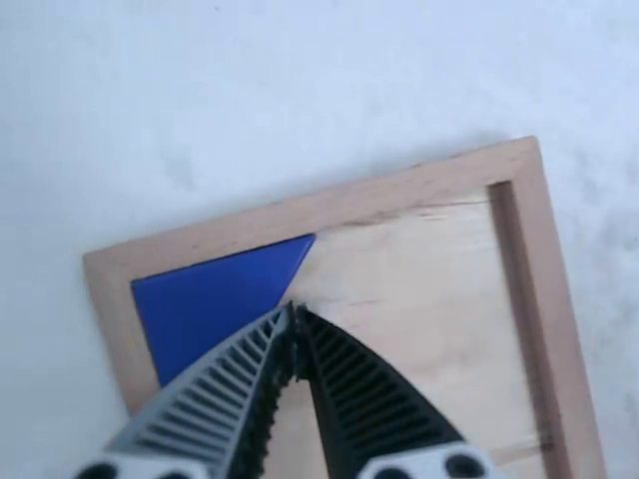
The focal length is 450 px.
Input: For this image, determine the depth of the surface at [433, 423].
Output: 8.8 centimetres.
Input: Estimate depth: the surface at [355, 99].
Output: 13.6 centimetres.
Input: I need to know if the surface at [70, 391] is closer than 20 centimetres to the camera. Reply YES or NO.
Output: YES.
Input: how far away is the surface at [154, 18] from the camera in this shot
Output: 12.7 centimetres.
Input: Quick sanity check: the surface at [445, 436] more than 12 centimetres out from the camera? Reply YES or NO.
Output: NO.
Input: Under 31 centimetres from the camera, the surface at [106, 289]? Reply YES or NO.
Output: YES.
